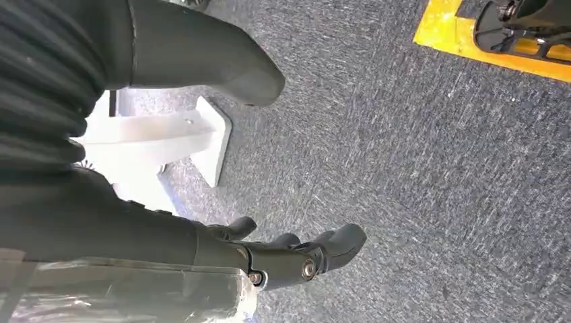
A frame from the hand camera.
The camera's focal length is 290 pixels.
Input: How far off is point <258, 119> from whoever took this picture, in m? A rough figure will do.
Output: 1.01
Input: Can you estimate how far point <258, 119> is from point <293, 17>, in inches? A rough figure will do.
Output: 13
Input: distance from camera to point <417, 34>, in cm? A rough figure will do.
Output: 59
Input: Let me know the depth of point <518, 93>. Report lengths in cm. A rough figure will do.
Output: 47
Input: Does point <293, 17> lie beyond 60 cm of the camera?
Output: Yes
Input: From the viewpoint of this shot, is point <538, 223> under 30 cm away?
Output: No
